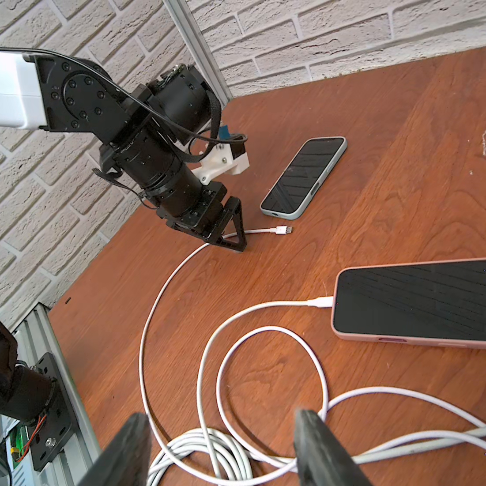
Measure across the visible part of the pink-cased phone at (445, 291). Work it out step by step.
Physical size: about 7.7 cm
Opposite edges: (442, 346), (447, 260)
Size in the image = sqrt((447 - 442)^2 + (346 - 260)^2) = 86 px
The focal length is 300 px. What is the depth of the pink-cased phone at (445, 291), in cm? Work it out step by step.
Depth = focal length * physical size / size in the image = 300 * 7.7 / 86 = 26.9 cm
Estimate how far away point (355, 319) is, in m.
0.28
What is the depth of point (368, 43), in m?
0.53
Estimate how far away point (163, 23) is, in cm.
73.0
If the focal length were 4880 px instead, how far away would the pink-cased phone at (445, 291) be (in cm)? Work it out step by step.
Depth = focal length * physical size / size in the image = 4880 * 7.7 / 86 = 436.9 cm
